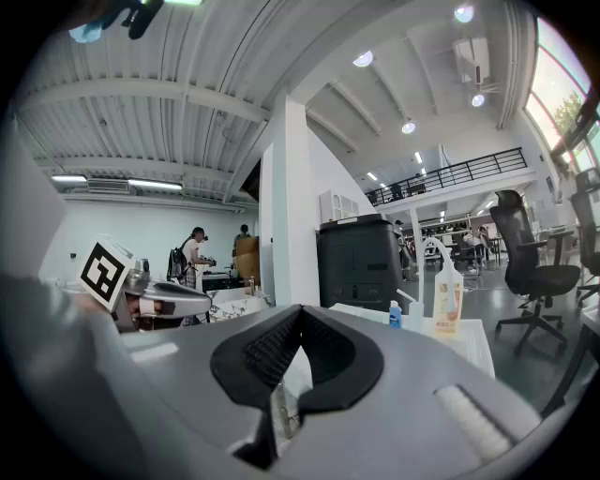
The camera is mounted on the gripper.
sensor-to-point at (x=259, y=133) distance: 5ft
the point at (x=405, y=163) vs the point at (x=278, y=248) depth delta: 12ft
the point at (x=347, y=215)-the point at (x=397, y=134) closer to camera: the point at (x=347, y=215)
closer one (the point at (x=328, y=161), the point at (x=256, y=315)): the point at (x=256, y=315)
3D distance between the point at (x=405, y=163) and the point at (x=259, y=133): 19ft
